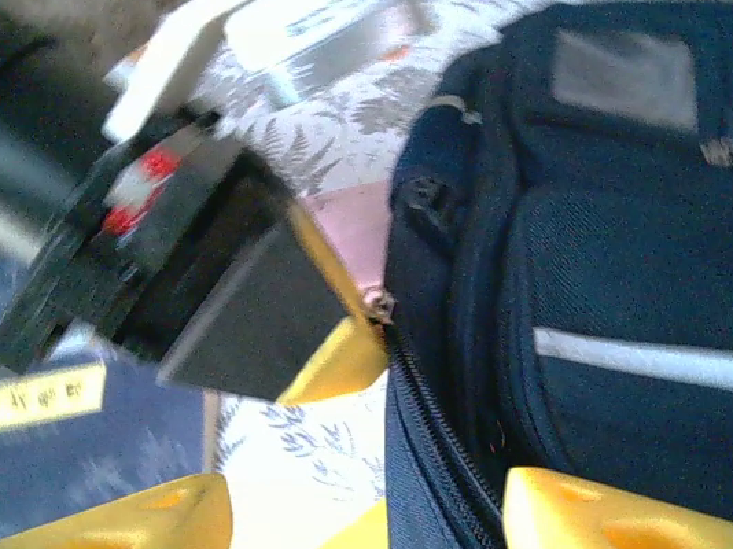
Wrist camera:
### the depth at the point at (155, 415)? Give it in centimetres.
33.0 centimetres

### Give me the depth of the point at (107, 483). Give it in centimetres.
31.6 centimetres

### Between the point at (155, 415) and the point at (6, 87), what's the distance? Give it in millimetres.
248 millimetres

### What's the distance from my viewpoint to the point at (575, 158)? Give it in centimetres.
28.6 centimetres

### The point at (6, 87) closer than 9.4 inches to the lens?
Yes

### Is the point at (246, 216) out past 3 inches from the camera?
Yes

